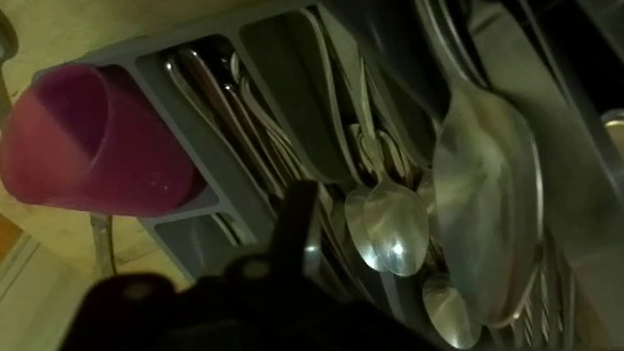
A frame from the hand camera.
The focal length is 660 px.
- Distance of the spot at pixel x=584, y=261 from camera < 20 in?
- Yes
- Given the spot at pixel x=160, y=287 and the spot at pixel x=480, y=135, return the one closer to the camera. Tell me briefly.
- The closer one is the spot at pixel x=160, y=287.
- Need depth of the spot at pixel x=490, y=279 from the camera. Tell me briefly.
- It's roughly 6.9 in from the lens.
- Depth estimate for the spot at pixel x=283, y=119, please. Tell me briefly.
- Approximately 14.3 in.
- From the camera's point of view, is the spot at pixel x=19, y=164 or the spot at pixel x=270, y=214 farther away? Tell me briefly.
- The spot at pixel x=270, y=214 is more distant.
